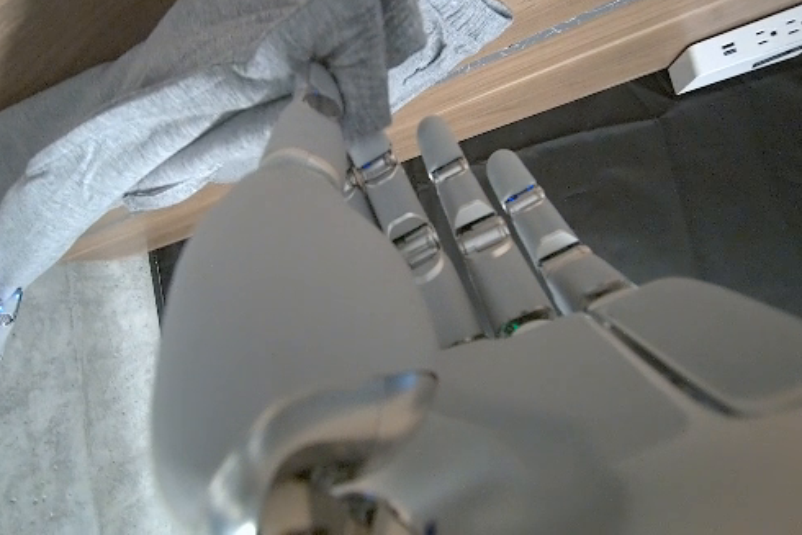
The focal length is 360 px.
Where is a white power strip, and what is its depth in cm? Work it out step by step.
Pixel: (770, 41)
Edge pixels: (742, 27), (757, 67)
Size in pixels = sqrt((757 - 742)^2 + (67 - 27)^2) = 43 px
True size ≈ 5.7 cm
Distance = focal length * true size / size in pixels = 360 * 5.7 / 43 = 47.7 cm
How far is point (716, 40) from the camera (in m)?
0.506
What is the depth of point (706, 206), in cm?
56.3
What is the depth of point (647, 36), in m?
0.471
